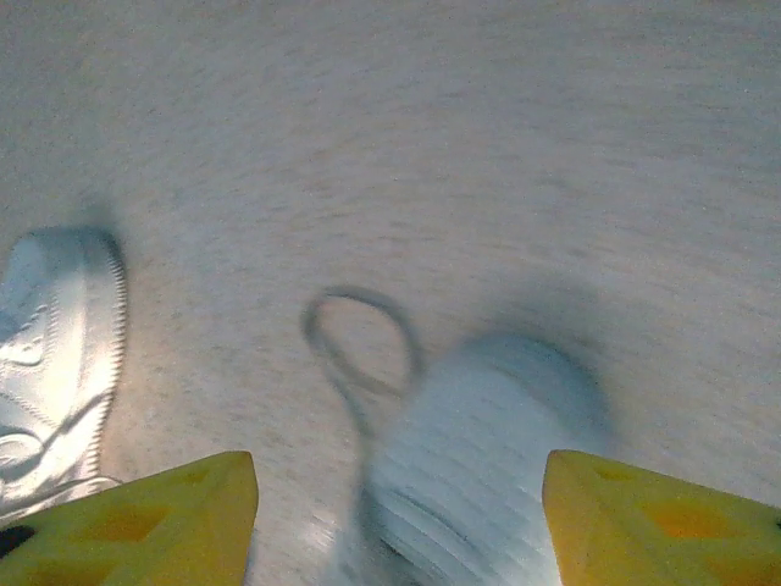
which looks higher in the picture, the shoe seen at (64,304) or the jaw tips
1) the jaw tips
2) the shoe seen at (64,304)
2

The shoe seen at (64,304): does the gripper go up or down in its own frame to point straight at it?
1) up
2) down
2

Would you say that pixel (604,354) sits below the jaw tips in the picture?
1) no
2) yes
1

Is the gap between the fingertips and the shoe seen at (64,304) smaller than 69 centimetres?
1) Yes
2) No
1

